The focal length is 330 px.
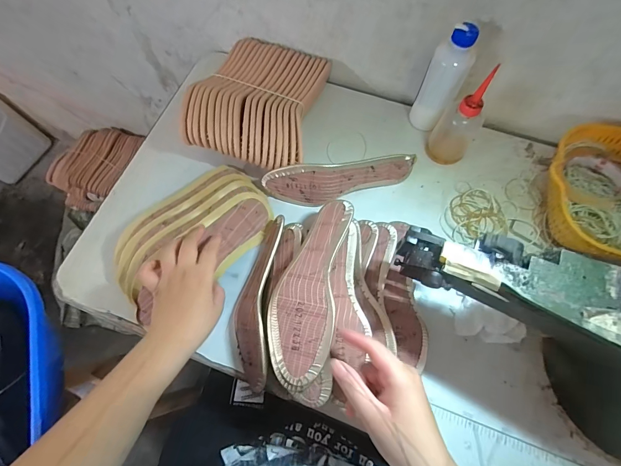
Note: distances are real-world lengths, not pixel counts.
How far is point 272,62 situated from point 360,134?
19.8 centimetres

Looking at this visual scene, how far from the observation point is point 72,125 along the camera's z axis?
130.8 centimetres

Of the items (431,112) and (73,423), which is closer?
(73,423)

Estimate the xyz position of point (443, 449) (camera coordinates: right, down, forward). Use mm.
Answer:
(117, 192, 291)

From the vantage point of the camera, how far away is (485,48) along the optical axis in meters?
0.46

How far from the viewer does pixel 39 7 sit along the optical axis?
0.71 metres

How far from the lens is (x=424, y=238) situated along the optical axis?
34.0 cm

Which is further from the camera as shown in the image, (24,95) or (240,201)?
(24,95)

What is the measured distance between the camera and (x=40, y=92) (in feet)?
3.75

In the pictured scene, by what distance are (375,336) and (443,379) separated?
0.14 m

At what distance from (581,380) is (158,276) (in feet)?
1.87

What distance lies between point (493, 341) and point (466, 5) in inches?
17.64

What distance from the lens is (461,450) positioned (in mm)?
417

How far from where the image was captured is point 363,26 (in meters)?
0.51

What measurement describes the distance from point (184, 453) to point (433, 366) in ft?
1.19

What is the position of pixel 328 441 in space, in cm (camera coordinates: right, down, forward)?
(2.4, 28.1, 44.2)

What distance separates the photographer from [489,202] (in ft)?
1.70

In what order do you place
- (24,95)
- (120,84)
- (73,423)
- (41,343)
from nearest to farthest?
(73,423) → (41,343) → (120,84) → (24,95)

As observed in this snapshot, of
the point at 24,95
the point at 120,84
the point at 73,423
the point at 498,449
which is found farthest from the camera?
the point at 24,95

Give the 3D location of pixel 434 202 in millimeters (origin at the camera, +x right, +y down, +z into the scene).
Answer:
(199, -48, 527)

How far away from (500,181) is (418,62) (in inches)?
9.09

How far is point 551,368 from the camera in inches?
18.58

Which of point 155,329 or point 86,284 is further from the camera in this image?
point 86,284
